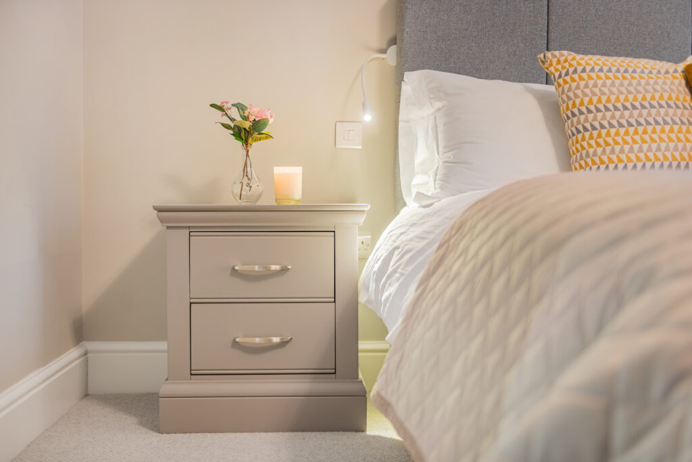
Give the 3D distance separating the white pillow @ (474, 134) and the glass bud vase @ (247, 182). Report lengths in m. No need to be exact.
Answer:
0.6 meters
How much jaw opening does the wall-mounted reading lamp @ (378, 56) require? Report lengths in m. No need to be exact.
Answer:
0.1 meters
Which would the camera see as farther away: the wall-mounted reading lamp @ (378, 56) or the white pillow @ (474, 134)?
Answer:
The wall-mounted reading lamp
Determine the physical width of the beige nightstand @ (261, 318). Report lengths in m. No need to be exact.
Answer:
0.6 meters
